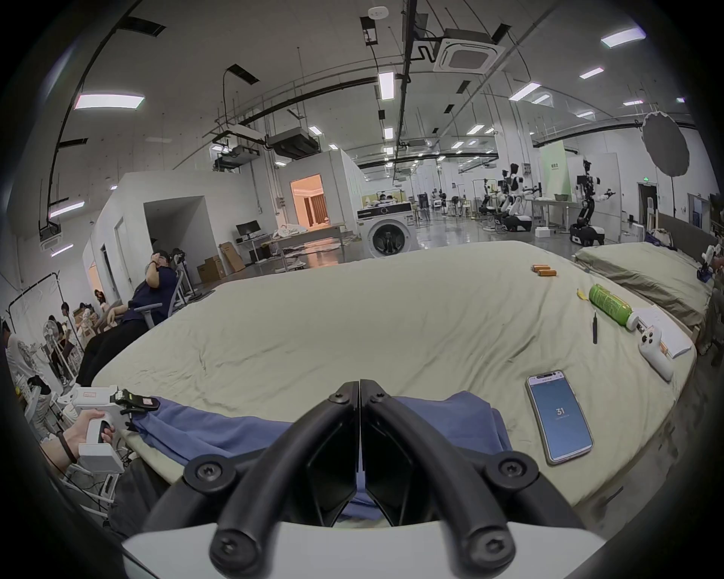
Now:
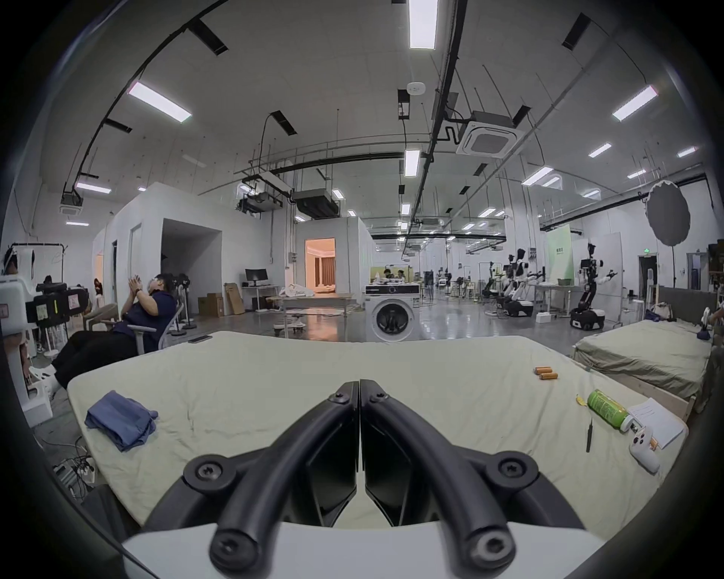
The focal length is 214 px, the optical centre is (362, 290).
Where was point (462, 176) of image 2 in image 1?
[444, 95]
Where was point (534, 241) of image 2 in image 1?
[527, 157]
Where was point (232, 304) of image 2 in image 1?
[231, 262]
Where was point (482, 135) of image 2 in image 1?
[459, 51]
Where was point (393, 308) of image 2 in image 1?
[388, 229]
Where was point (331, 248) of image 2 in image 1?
[318, 186]
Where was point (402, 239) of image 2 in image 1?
[390, 164]
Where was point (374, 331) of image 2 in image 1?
[372, 253]
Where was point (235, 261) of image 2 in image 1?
[224, 220]
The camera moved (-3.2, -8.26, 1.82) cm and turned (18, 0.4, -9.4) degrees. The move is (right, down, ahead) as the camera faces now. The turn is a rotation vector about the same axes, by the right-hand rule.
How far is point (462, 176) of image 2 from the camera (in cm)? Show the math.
In image 1: (444, 95)
Lens distortion: too large to triangulate
Depth by eye ≈ 760.9 cm
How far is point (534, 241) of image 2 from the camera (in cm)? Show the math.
In image 1: (527, 157)
Lens distortion: too large to triangulate
Depth by eye ≈ 552.1 cm
